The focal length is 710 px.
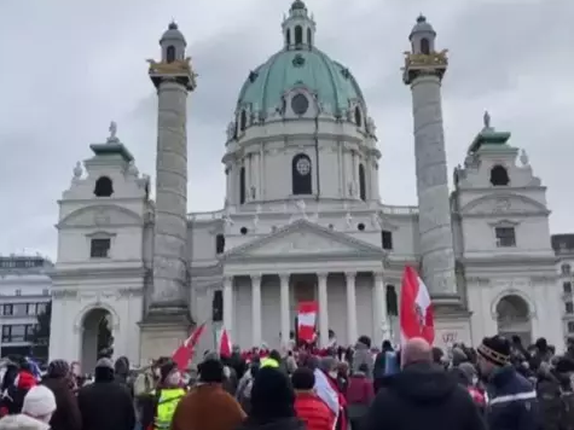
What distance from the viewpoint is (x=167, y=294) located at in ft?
126

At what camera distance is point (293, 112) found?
61.9m

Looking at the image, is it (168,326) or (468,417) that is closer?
(468,417)

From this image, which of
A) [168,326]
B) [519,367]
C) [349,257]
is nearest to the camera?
[519,367]

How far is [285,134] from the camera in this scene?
60907 mm

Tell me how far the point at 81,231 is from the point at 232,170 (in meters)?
16.4

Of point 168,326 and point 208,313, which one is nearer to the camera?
point 168,326

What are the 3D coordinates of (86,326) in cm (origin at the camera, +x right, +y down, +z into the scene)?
(-1505, 839, 5401)

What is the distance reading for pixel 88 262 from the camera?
5266 cm

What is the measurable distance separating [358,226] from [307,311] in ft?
105

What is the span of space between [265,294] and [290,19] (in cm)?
3061

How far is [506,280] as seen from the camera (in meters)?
51.4

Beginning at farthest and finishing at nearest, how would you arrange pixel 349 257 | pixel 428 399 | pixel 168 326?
1. pixel 349 257
2. pixel 168 326
3. pixel 428 399

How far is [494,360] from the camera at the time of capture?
651cm

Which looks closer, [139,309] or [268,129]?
[139,309]

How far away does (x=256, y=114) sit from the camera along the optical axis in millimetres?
63382

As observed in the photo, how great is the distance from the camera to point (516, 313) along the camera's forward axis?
5329cm

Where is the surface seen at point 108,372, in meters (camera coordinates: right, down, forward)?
(-2.02, 1.78, 8.13)

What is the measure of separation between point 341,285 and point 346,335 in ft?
11.7

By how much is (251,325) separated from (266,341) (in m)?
1.58

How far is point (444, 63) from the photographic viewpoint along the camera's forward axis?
37795 millimetres

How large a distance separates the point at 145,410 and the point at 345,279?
40629 mm

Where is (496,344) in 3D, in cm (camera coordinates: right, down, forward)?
(193, 120, 654)
